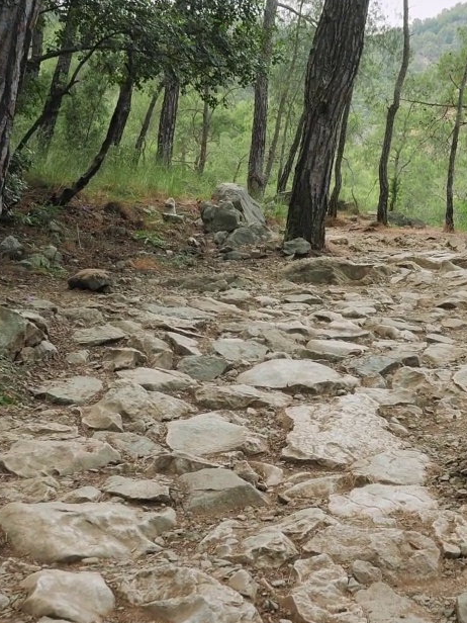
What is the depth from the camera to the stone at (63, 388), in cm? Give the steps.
Opposite edges: (32, 390), (101, 390)
Physical span parallel to the image plane: about 39.5 cm
Span in pixels = 101 - 32 = 69 px
Focal length: about 700 px
Depth = focal length * physical span / span in pixels = 700 * 39.5 / 69 = 400.7 cm
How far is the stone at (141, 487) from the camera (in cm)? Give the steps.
Opposite edges: (102, 486), (170, 494)
Physical span parallel to the image plane: about 29.0 cm
Span in pixels = sqrt((170 - 102)^2 + (494 - 486)^2) = 68 px
Depth = focal length * physical span / span in pixels = 700 * 29.0 / 68 = 298.5 cm
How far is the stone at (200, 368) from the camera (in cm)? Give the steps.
Opposite edges: (175, 367), (229, 367)
Physical span parallel to the image plane: about 35.4 cm
Span in pixels = 229 - 175 = 54 px
Depth = focal length * physical span / span in pixels = 700 * 35.4 / 54 = 458.9 cm
